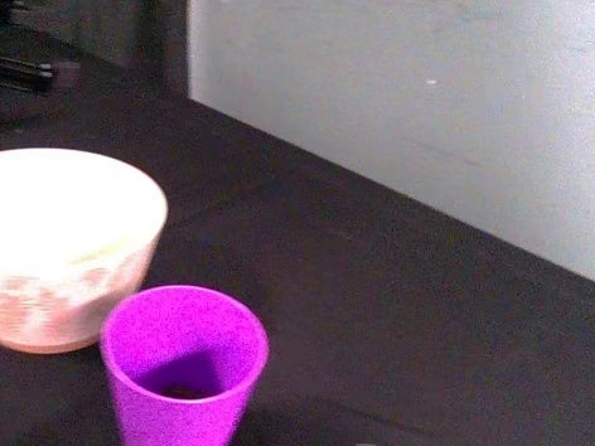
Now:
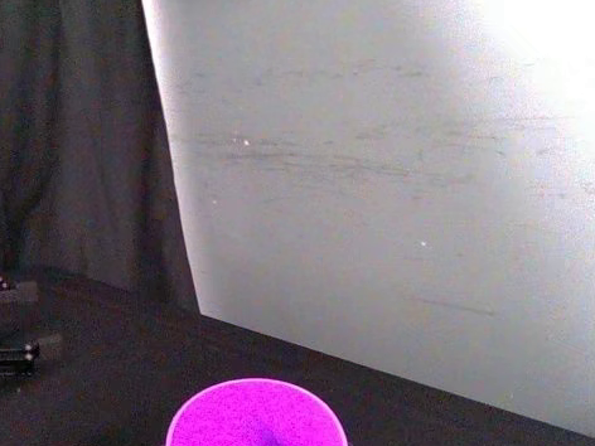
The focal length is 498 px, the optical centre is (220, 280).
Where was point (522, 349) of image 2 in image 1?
[488, 200]
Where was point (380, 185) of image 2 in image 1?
[405, 9]
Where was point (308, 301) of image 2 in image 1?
[300, 126]
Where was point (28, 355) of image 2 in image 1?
[45, 73]
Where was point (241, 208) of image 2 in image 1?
[254, 12]
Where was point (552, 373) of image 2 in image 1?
[507, 226]
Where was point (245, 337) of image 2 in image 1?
[245, 128]
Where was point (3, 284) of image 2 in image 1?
[16, 1]
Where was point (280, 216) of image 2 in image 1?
[293, 28]
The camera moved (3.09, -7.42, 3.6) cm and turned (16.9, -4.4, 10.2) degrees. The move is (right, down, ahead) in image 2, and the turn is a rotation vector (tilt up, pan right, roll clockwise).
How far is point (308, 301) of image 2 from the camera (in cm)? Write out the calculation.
Same point in image 1: (300, 126)
Lens distortion: small
Without the rotation = (300, 126) rotated by (-16.9, 4.4, -10.2) degrees = (320, 261)
Shift in y = 261 - 301 = -40 px
Pixels from centre = 261 - 280 = -19 px
Depth = (focal length * move down - pixels from centre * move ahead) / shift = (498 * (-7.42) - (-19) * 3.6) / (-40) = (-3695.16 - (-68.4)) / (-40) = -3626.76 / (-40) = 90.7 cm
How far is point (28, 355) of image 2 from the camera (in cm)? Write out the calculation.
Same point in image 1: (45, 73)
Lens distortion: small
Without the rotation = (45, 73) rotated by (-16.9, 4.4, -10.2) degrees = (78, 260)
Shift in y = 260 - 355 = -95 px
Pixels from centre = 260 - 280 = -20 px
Depth = (focal length * move down - pixels from centre * move ahead) / shift = (498 * (-7.42) - (-20) * 3.6) / (-95) = (-3695.16 - (-72)) / (-95) = -3623.16 / (-95) = 38.1 cm
